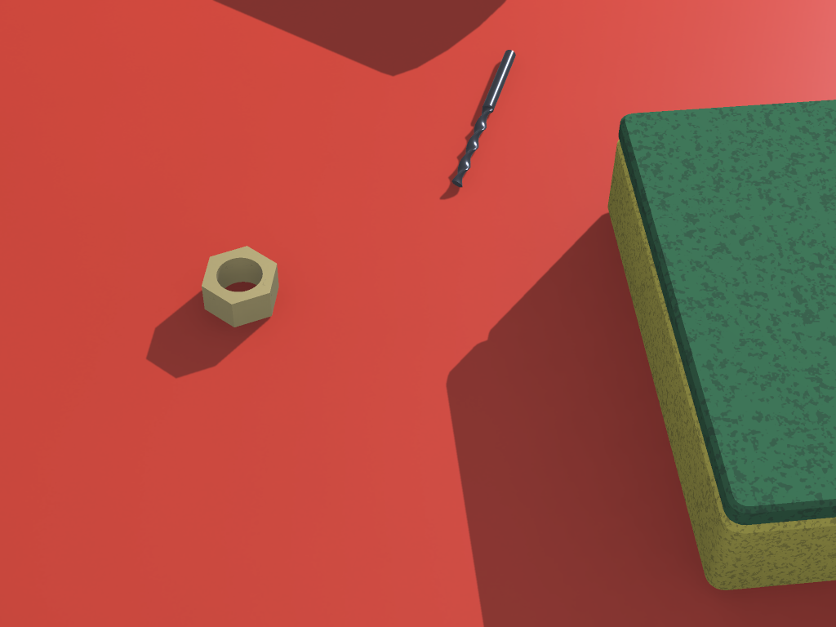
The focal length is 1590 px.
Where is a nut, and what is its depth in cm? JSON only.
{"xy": [238, 271], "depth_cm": 37.7}
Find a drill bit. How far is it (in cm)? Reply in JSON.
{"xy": [485, 113], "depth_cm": 41.6}
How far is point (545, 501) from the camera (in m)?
0.340
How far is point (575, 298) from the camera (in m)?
0.378
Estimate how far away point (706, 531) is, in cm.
32.3
